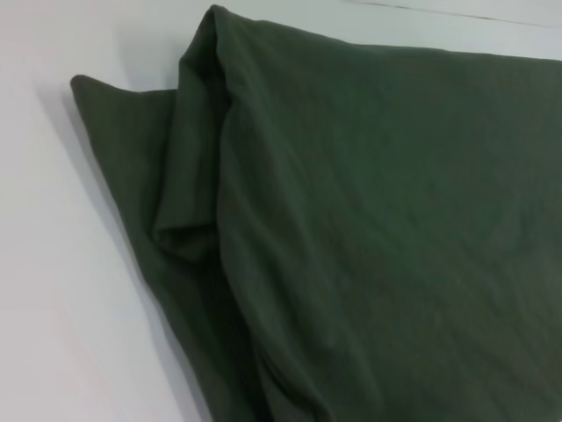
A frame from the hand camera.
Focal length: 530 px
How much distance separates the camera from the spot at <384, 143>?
33 cm

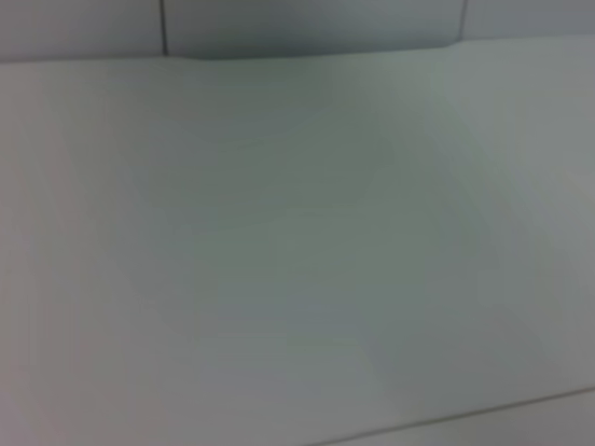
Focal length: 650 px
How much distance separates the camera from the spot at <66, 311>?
40 cm

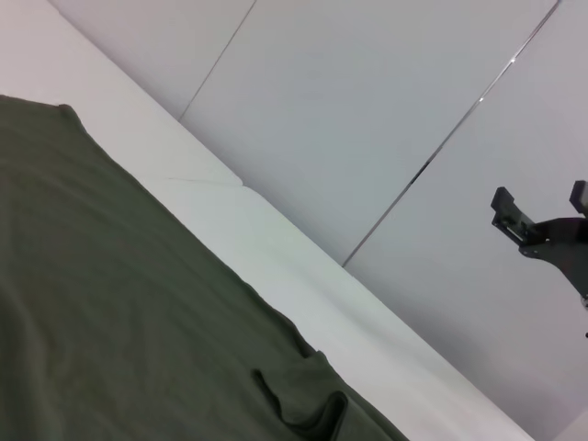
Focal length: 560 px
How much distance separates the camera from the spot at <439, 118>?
81 cm

